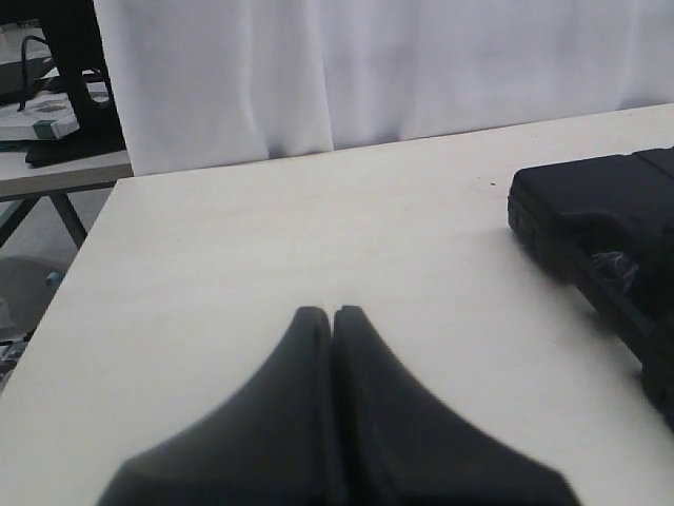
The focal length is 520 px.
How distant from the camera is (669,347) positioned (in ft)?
0.935

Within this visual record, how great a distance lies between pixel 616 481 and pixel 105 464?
11.48 inches

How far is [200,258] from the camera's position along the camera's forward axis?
504mm

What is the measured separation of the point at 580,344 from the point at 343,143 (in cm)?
41.6

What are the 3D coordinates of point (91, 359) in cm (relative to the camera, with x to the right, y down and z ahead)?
(-18.5, 9.9, 39.8)

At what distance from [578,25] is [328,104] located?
322 mm

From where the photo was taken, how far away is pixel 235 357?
15.10 inches

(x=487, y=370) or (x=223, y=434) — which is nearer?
(x=223, y=434)

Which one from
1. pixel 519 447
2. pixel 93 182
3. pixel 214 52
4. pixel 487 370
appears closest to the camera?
pixel 519 447

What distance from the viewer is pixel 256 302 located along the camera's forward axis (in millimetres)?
438

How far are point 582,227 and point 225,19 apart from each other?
1.425 ft

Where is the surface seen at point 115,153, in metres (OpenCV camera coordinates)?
(-0.322, -0.111, 0.765)

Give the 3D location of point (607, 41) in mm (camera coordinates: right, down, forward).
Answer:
(343, -237, 660)

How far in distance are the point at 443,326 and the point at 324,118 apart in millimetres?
357

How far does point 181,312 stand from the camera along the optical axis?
43.5 cm

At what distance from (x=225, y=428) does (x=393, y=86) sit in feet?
2.074

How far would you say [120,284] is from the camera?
18.91 inches

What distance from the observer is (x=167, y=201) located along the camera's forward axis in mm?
615

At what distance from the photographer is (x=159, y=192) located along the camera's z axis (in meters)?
0.639

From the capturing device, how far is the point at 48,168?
73.2 cm

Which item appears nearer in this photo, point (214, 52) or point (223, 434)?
point (223, 434)

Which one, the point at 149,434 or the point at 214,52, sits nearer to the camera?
the point at 149,434

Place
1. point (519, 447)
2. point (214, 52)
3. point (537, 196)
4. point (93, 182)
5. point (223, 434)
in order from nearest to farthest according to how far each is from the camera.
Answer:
point (223, 434), point (519, 447), point (537, 196), point (214, 52), point (93, 182)
